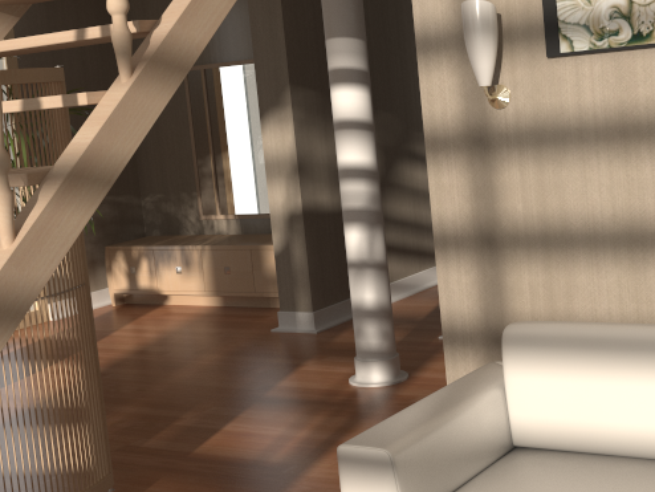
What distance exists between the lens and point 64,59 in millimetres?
8702

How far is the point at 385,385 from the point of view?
5793 mm

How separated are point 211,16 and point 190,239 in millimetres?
5759

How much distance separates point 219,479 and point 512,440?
1.59 metres

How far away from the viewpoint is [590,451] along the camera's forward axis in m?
3.28

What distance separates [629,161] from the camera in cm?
360

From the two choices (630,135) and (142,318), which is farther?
(142,318)

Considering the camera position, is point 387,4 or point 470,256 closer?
point 470,256

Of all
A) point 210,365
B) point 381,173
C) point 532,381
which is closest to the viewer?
point 532,381

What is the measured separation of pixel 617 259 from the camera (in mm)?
3678

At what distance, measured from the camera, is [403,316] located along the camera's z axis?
293 inches

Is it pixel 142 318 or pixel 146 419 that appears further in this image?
pixel 142 318

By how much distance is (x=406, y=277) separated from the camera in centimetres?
814

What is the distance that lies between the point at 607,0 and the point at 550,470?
1.42m

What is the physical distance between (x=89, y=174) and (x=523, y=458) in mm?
1466

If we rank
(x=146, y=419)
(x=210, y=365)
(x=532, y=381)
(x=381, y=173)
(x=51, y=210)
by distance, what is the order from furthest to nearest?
(x=381, y=173), (x=210, y=365), (x=146, y=419), (x=532, y=381), (x=51, y=210)

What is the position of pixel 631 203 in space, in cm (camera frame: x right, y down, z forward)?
(94, -13, 362)

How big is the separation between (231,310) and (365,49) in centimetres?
304

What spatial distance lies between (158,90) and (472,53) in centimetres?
118

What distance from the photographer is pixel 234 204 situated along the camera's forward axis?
8.82 metres

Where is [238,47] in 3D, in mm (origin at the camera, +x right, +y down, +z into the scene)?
(-654, -1455, 8572)

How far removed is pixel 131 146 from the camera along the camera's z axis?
9.31ft

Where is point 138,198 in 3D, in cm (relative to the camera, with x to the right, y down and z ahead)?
(-149, -38, 933)
